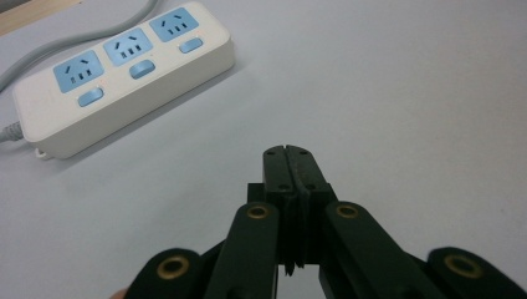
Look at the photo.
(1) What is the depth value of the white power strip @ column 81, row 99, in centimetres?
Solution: 19.5 cm
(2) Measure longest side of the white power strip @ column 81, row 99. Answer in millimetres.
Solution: 164 mm
